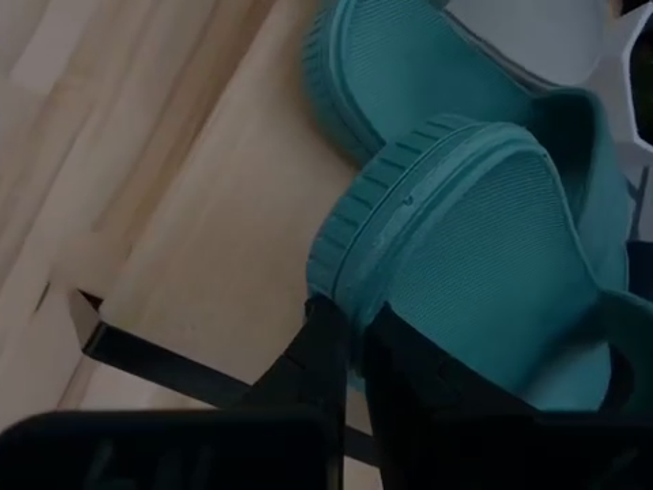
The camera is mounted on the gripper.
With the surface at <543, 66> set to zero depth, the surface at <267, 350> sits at -6.6cm.
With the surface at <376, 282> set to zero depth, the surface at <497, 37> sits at 14.4cm.
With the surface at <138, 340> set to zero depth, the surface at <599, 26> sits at 12.9cm.
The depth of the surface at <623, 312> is 18.8cm.
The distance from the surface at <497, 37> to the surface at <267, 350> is 20.3cm.
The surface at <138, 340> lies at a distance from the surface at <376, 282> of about 9.7cm.
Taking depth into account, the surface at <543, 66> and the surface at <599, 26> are 5.8cm apart.
